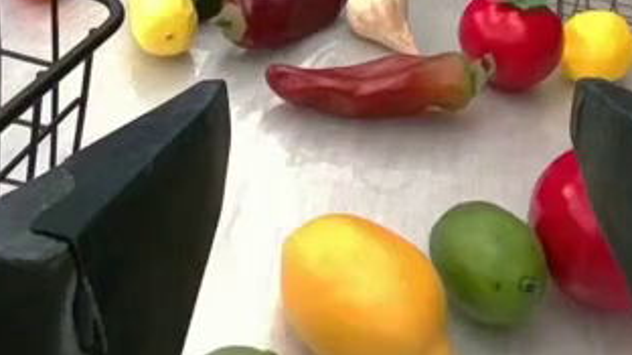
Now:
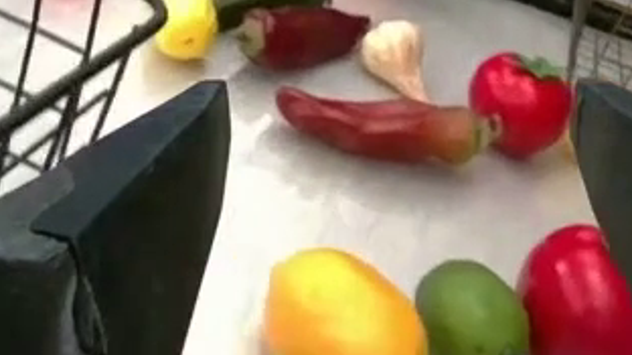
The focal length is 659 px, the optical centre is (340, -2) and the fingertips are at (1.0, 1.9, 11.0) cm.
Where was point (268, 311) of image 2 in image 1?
[283, 282]
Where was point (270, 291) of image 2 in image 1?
[283, 263]
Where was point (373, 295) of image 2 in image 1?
[385, 254]
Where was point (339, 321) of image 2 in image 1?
[353, 284]
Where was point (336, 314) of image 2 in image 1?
[350, 277]
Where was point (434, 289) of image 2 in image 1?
[447, 233]
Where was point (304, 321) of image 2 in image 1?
[319, 288]
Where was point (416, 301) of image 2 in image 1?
[430, 248]
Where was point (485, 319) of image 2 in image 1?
[499, 255]
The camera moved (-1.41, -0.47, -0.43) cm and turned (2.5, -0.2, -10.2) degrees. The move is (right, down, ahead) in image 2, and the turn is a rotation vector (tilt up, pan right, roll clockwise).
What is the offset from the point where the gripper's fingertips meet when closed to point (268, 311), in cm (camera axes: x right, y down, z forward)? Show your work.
In image 1: (283, 282)
Lens distortion: small
With the camera's turn undone = (283, 282) rotated by (-2.5, 0.2, 10.2) degrees = (231, 302)
Parallax in x = 231 - 268 = -37 px
Pixels from centre = 231 - 340 = -109 px
Depth = (focal length * move right - pixels from centre * move ahead) / parallax = (659 * (-1.41) - (-109) * (-0.43)) / (-37) = (-929.19 - 46.87) / (-37) = -976.06 / (-37) = 26.4 cm
Right of the camera = (x - centre x) * depth / focal length = (268 - 340) * 26.4 / 659 = -2.9 cm
Down from the camera = (y - centre y) * depth / focal length = (311 - (-2)) * 26.4 / 659 = 12.5 cm
From the fingertips = (right, down, depth) - fingertips = (-2.9, 12.5, 26.4) - (1.0, 1.9, 11.0) = (-3.9, 10.6, 15.4) cm
Would the fingertips close on that exact spot? no
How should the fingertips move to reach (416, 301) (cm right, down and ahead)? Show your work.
In image 1: (430, 248)
Lens distortion: small
With the camera's turn undone = (430, 248) rotated by (-2.5, 0.2, 10.2) degrees = (385, 294)
Parallax in x = 385 - 416 = -31 px
Pixels from centre = 385 - 340 = 45 px
Depth = (focal length * move right - pixels from centre * move ahead) / parallax = (659 * (-1.41) - 45 * (-0.43)) / (-31) = (-929.19 - (-19.35)) / (-31) = -909.84 / (-31) = 29.3 cm
Right of the camera = (x - centre x) * depth / focal length = (416 - 340) * 29.3 / 659 = 3.4 cm
Down from the camera = (y - centre y) * depth / focal length = (301 - (-2)) * 29.3 / 659 = 13.5 cm
From the fingertips = (right, down, depth) - fingertips = (3.4, 13.5, 29.3) - (1.0, 1.9, 11.0) = (2.4, 11.6, 18.3) cm
Would the fingertips close on that exact spot? no
